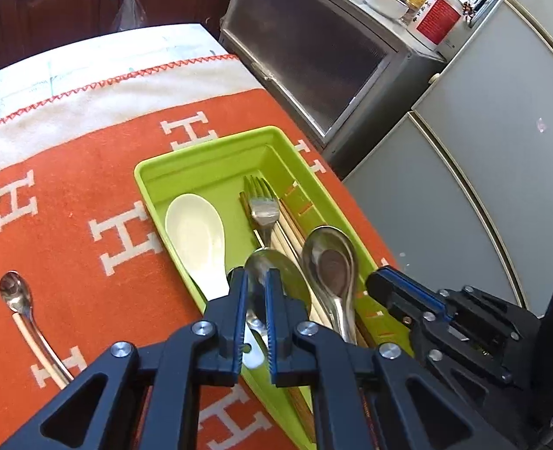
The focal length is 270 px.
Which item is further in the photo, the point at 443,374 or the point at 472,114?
the point at 472,114

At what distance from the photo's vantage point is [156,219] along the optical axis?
138 mm

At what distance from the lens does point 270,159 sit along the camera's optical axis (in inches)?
8.78

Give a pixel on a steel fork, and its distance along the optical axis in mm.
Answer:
(261,204), 200 mm

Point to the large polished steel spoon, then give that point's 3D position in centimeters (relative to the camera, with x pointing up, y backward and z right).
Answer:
(291, 276), at (-3.2, -16.2, 0.9)

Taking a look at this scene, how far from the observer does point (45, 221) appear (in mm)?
146

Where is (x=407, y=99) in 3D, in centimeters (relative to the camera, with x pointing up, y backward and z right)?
(28.0, -51.1, 30.6)

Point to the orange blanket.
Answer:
[61,156]

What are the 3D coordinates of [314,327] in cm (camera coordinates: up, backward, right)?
(-3.4, -8.5, 1.3)

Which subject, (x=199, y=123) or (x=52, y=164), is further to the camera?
(x=199, y=123)

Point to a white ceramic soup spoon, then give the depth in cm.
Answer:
[196, 234], 17.7 cm

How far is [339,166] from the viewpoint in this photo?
732mm

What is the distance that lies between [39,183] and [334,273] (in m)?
0.239

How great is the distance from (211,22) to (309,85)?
1.615 feet

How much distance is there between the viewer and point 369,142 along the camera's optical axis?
0.636 metres

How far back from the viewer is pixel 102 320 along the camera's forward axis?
0.141 metres

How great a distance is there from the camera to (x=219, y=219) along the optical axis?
19.0 centimetres

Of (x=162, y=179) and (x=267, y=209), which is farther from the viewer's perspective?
(x=267, y=209)

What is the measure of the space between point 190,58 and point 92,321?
0.306 meters

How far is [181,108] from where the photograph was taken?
0.237 meters

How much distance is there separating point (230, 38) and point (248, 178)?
0.768 metres

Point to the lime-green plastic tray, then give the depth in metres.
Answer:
(196, 156), 0.174 metres
